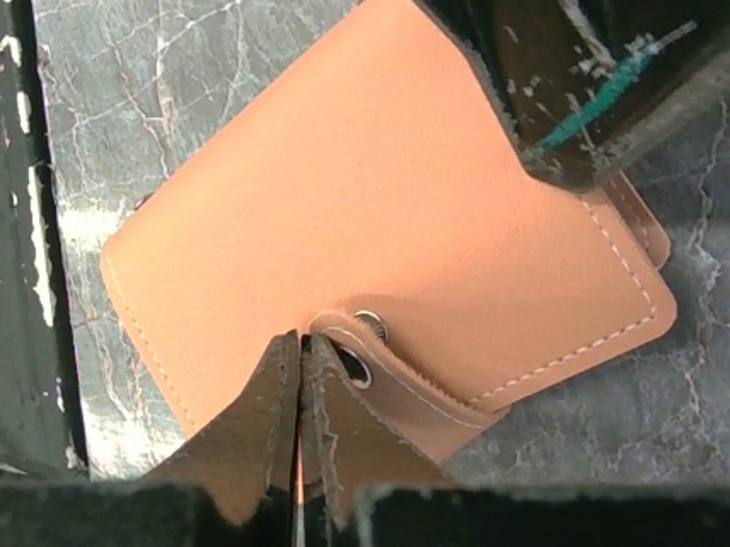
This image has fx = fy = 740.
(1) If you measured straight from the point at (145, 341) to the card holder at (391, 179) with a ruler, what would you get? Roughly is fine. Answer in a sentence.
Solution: Measured point to point, the point at (145, 341) and the card holder at (391, 179) are 7 cm apart.
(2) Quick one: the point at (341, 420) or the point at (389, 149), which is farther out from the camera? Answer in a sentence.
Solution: Depth comparison of the point at (389, 149) and the point at (341, 420): the farther is the point at (389, 149).
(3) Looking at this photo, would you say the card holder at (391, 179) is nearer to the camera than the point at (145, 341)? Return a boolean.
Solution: true
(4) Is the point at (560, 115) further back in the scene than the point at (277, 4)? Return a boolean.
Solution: false
